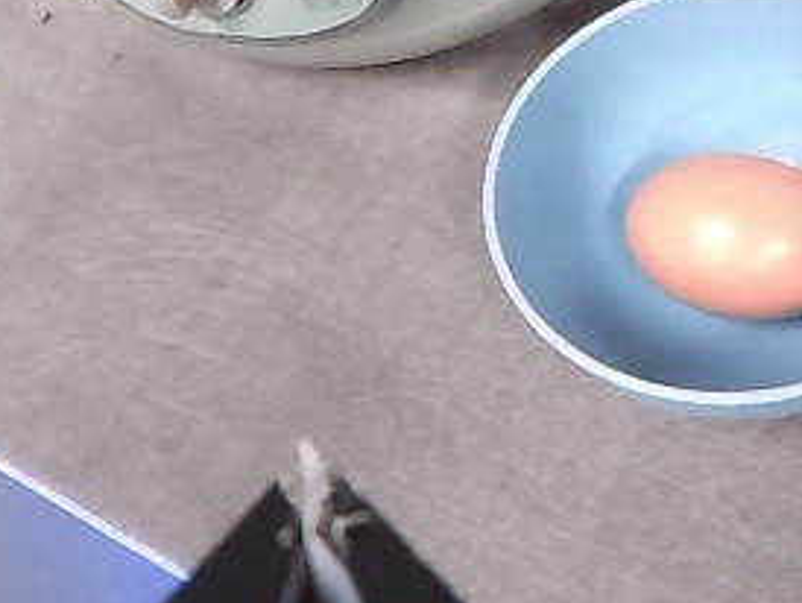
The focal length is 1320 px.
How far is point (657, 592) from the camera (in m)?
0.336
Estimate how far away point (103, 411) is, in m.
0.419
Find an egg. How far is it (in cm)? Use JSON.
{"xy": [747, 238], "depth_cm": 33.1}
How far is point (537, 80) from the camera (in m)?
0.351
